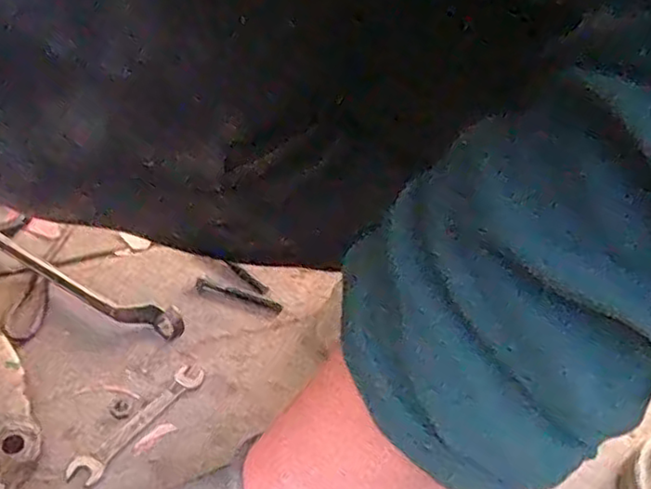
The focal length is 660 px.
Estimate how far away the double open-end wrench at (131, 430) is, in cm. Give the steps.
Edge pixels: (67, 482), (193, 365)
Real size parallel to the image plane ≈ 14.8 cm
Size in pixels = sqrt((193 - 67)^2 + (482 - 365)^2) = 172 px
Distance from the camera = focal length * real size / size in pixels = 660 * 14.8 / 172 = 56.8 cm
